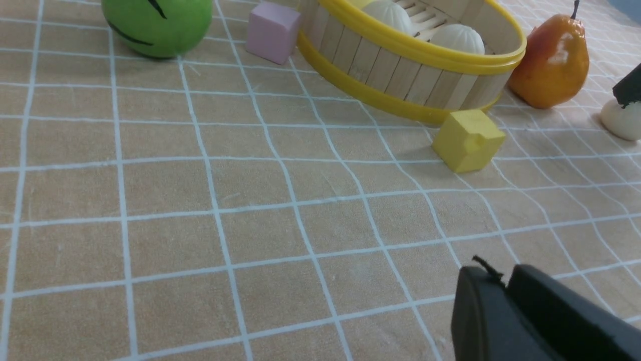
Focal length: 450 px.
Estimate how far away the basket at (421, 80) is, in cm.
38.8
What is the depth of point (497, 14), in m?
0.464
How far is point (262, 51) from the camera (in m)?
0.382
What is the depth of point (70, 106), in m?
0.280
